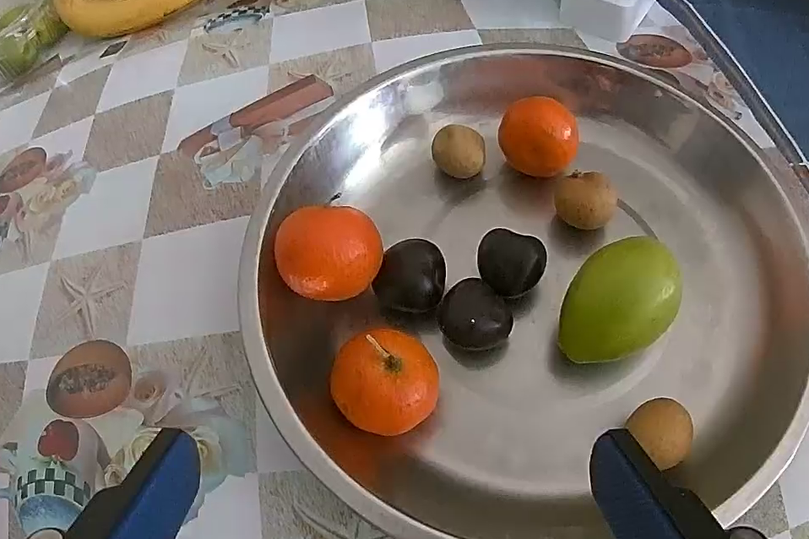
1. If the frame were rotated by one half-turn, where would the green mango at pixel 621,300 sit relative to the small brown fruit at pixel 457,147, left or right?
Left
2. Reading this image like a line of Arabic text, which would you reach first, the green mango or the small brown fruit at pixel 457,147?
The green mango
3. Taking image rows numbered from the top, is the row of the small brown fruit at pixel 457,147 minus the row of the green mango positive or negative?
Negative
